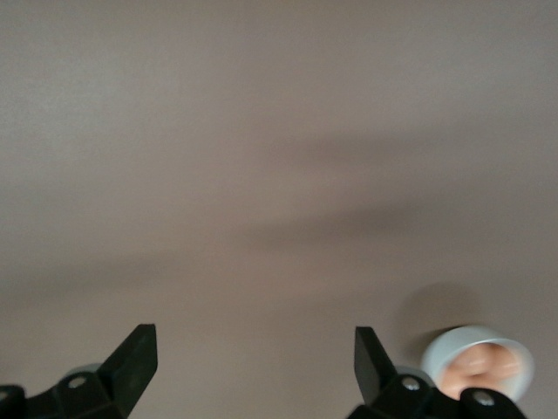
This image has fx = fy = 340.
**Question:** Would you mind estimating how wide the egg at pixel (475, 360) is, in millimetres? Number only.
**Answer:** 31

